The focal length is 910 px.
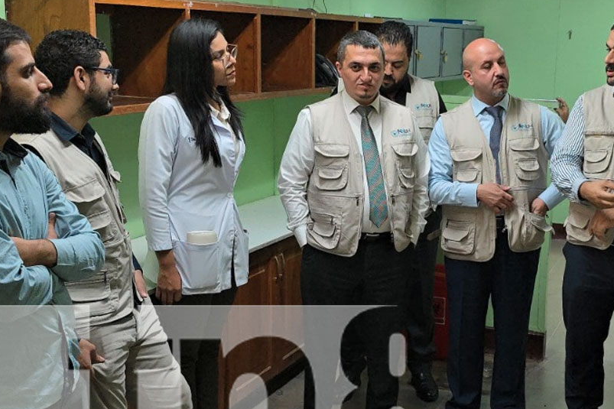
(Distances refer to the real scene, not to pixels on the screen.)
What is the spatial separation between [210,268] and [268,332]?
0.98m

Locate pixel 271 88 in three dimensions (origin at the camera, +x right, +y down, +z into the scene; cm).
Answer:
(-17, -57, 464)

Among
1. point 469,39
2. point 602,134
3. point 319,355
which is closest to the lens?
point 602,134

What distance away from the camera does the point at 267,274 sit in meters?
4.04

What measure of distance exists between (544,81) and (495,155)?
444 cm

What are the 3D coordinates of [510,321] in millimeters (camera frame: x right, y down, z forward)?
(834, 479, 3677)

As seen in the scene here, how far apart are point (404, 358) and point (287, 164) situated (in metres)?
1.19

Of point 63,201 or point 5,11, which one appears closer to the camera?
point 63,201

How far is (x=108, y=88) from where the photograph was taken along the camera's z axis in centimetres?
269

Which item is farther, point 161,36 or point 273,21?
point 273,21

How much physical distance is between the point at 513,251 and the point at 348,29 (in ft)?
6.78

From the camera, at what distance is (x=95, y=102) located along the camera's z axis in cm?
269

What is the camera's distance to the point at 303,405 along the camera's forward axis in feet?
13.1

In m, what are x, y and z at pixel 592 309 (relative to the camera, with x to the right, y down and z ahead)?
(1.09, 0.40, 3.38)

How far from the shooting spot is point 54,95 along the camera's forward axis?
8.68ft

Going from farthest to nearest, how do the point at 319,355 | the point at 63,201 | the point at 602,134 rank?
1. the point at 319,355
2. the point at 602,134
3. the point at 63,201

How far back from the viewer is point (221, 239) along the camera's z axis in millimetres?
3274

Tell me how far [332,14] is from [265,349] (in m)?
2.18

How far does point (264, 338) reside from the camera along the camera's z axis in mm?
4147

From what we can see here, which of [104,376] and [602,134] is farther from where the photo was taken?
[602,134]

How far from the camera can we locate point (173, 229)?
3215mm

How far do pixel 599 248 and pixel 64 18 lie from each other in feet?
6.67

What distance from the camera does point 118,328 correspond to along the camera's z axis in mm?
2655
